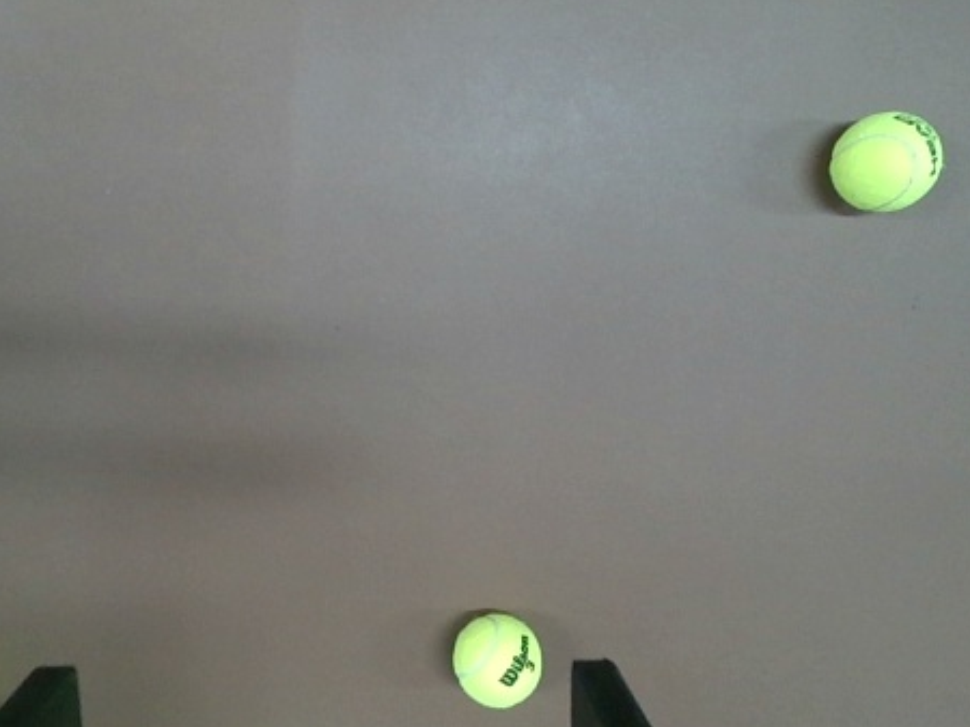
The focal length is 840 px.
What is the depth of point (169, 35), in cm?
58.7
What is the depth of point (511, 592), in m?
0.667
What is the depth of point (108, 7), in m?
0.584
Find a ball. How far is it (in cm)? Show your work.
Position in the image: (887, 160)
Edge pixels: (887, 113), (887, 210)
Size in pixels = 210 - 113 = 97 px
Actual size: about 6.4 cm
Distance from the camera = focal length * actual size / size in pixels = 840 * 6.4 / 97 = 55.4 cm
